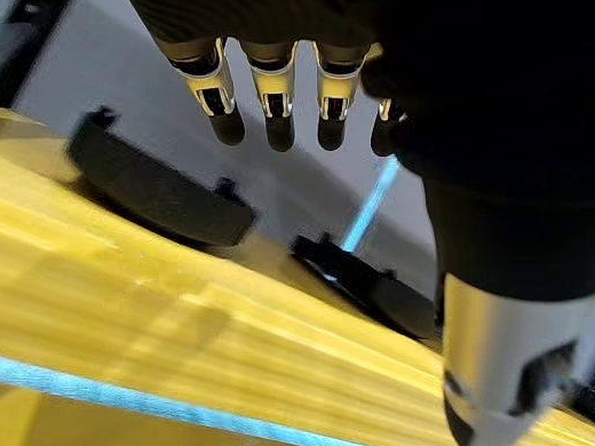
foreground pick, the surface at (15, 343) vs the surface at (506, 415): the surface at (506, 415)
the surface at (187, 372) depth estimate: 5.7 inches
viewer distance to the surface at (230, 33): 3.3 inches
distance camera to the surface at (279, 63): 6.7 inches
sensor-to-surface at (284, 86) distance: 7.3 inches
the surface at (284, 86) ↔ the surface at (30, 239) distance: 5.1 inches
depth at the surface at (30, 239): 4.6 inches
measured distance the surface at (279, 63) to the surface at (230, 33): 3.7 inches
